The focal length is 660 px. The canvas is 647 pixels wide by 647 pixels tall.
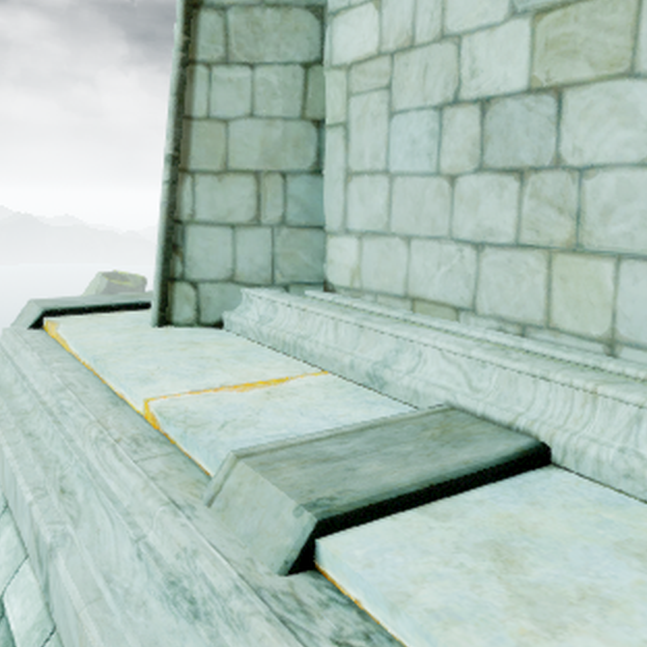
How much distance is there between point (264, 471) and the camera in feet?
7.09

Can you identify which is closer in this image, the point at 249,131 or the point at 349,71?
the point at 349,71

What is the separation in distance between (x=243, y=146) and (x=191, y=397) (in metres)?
2.07

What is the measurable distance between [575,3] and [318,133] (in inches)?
79.5

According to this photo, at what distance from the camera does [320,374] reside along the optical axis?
3.60 meters

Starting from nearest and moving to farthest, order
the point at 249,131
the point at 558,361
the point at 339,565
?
the point at 339,565
the point at 558,361
the point at 249,131

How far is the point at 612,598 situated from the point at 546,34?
7.59 feet

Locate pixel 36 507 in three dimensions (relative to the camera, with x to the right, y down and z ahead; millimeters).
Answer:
(-1197, 763, 2871)

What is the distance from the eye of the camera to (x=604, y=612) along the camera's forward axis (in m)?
1.54

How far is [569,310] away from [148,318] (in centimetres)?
334

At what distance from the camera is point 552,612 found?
154 cm

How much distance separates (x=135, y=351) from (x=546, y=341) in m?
2.41

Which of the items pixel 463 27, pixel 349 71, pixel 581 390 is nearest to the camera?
pixel 581 390

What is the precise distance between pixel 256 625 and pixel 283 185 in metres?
3.30

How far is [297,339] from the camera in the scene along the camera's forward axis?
12.8 feet

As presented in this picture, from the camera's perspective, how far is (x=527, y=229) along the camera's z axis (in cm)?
302

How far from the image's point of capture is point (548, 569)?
1.72 m

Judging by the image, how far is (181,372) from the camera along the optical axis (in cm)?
361

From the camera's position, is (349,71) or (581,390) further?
(349,71)

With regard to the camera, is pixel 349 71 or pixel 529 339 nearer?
pixel 529 339

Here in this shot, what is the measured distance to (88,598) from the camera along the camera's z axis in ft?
7.29

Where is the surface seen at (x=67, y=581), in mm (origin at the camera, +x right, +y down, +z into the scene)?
(-869, 876, 2344)

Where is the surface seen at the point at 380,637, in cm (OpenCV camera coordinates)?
(14, 74, 159)
